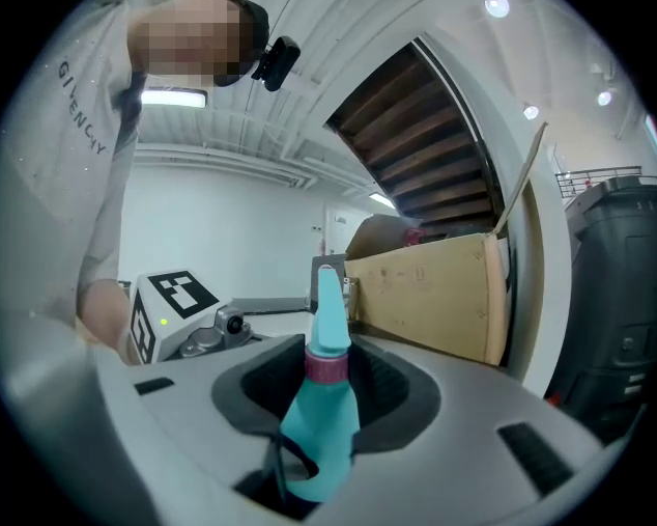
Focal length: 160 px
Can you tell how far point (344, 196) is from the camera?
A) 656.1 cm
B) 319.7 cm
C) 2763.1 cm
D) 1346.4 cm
B

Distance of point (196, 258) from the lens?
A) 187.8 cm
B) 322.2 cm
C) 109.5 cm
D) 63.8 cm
A

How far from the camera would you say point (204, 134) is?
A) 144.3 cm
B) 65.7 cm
A

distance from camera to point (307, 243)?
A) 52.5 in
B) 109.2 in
B

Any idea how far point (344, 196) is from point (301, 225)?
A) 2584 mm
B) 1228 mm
B

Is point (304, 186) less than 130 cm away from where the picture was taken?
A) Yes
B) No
B

